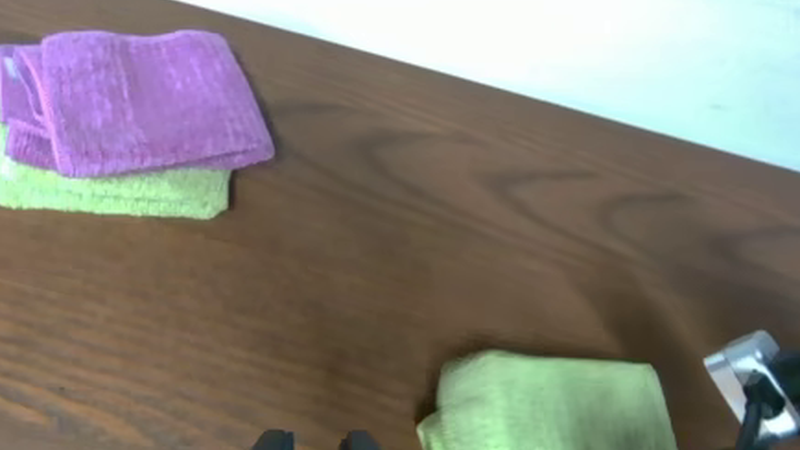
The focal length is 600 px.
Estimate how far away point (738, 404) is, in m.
0.253
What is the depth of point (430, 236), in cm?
44.7
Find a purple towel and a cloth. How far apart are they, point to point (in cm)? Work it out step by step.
Purple towel: pixel (137, 102), depth ≈ 36.7 cm
Cloth: pixel (548, 425), depth ≈ 37.1 cm
Gap in the image plane ≈ 32.3 cm
Depth gap = 37.1 - 36.7 = 0.4 cm
Distance = sqrt(gap in the image plane^2 + depth gap^2) = sqrt(32.3^2 + 0.4^2) = 32.3 cm
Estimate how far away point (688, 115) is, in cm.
54.2
